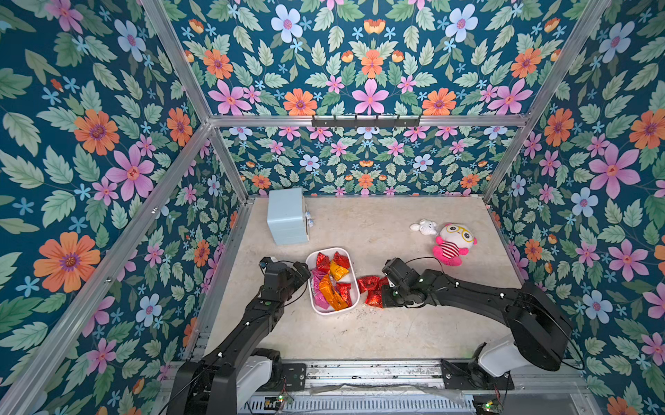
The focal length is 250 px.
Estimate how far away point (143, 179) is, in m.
0.701
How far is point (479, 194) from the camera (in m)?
1.250
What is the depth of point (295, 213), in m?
0.944
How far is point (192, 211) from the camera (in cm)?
90.3
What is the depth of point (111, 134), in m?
0.599
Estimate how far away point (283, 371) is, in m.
0.760
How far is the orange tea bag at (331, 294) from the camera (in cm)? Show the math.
Endpoints: (321, 278), (341, 309)
Physical size ≈ 12.0 cm
Size in the image = √((341 - 321)² + (309 - 278)²) = 37 px
Distance from the camera = focal length · physical size / size in the image = 250 · 12.0 / 37 = 81.1 cm
